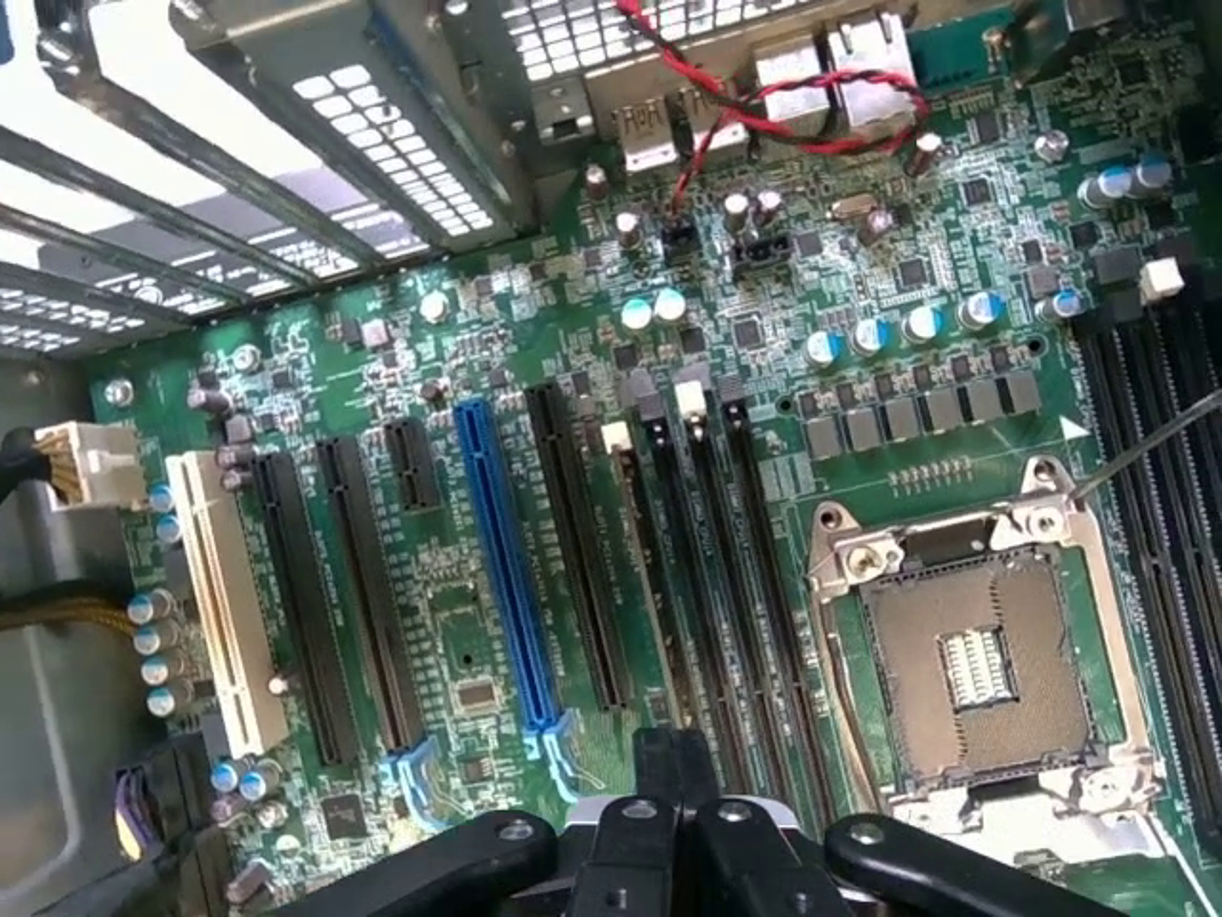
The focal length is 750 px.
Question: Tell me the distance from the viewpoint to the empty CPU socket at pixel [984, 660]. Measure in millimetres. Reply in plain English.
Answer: In camera coordinates, the empty CPU socket at pixel [984, 660] has a depth of 199 mm.

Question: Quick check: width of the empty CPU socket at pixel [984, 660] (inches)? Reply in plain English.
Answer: To fit around the empty CPU socket at pixel [984, 660], the fingers should spread 1.9 in.

